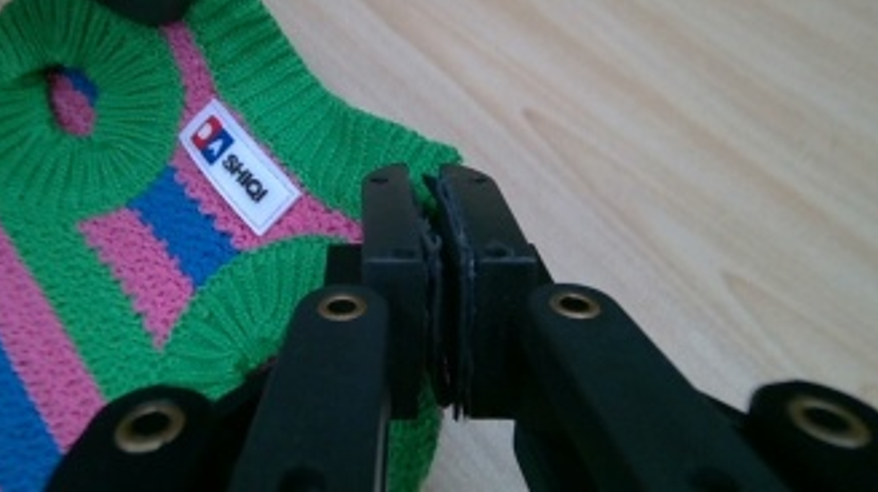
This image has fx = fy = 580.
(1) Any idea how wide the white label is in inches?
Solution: I'd put it at 0.6 in.
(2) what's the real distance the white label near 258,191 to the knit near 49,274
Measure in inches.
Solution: The distance is about 2.1 in.
